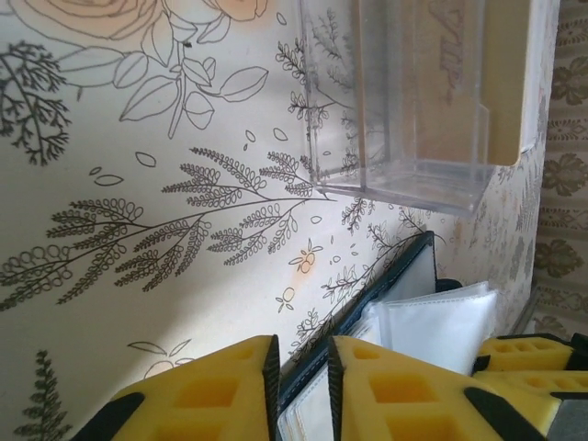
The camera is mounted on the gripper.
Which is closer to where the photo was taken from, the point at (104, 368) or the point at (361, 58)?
The point at (104, 368).

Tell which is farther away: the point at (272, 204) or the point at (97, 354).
The farther one is the point at (272, 204).

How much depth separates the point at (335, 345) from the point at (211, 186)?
By about 0.9 in.

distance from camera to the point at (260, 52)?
It's roughly 4.4 in from the lens.

